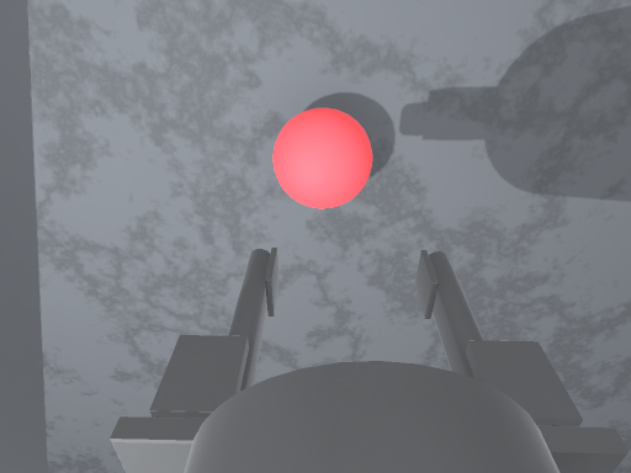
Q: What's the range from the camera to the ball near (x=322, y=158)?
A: 9.5 inches
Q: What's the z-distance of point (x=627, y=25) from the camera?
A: 10.2 inches
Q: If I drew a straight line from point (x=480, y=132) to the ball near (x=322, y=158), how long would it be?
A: 5.2 inches
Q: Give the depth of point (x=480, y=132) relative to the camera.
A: 11.7 inches
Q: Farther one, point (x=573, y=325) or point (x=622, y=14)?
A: point (x=573, y=325)
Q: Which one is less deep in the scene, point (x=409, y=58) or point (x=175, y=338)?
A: point (x=409, y=58)
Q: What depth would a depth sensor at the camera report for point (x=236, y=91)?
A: 11.2 inches
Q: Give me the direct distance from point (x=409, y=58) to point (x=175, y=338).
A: 13.1 inches
